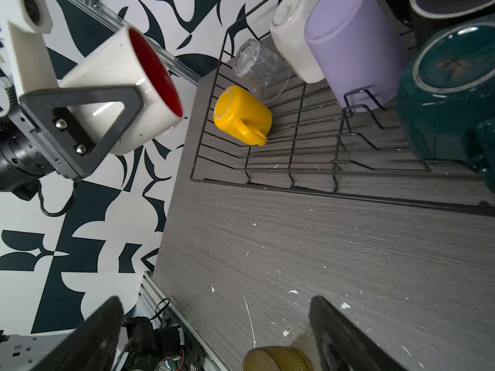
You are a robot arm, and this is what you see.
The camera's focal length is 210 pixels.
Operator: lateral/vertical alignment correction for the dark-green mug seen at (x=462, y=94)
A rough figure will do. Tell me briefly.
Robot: 16cm right and 8cm up should do it.
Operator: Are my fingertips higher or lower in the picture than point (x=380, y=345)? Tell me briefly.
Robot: The fingertips are higher in the picture.
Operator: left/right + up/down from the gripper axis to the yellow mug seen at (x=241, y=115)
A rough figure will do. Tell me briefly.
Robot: Move 4cm right and 3cm up.
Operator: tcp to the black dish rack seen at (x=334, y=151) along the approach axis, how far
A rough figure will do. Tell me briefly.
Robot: 24cm along the approach axis.
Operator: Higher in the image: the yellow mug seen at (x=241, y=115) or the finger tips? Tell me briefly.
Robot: The yellow mug seen at (x=241, y=115) is higher in the image.
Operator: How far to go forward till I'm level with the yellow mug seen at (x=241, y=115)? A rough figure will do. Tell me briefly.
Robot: The yellow mug seen at (x=241, y=115) is 32cm ahead.
